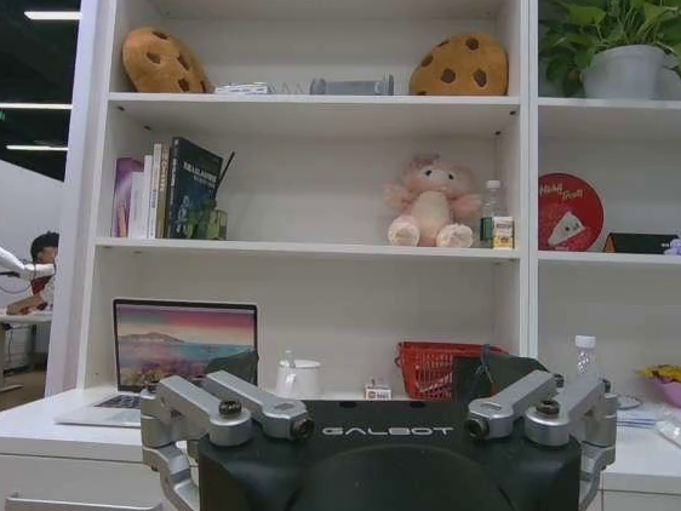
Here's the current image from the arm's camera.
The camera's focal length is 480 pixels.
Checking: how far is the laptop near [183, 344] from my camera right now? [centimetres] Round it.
The camera is 98 centimetres from the laptop near [183, 344].
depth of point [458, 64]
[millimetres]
Maybe 1178 millimetres.
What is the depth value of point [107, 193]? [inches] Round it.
Maybe 45 inches.
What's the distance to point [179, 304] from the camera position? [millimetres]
Roughly 963 millimetres.
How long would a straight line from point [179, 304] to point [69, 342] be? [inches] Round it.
Close to 23 inches.
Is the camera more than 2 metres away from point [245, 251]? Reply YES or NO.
NO
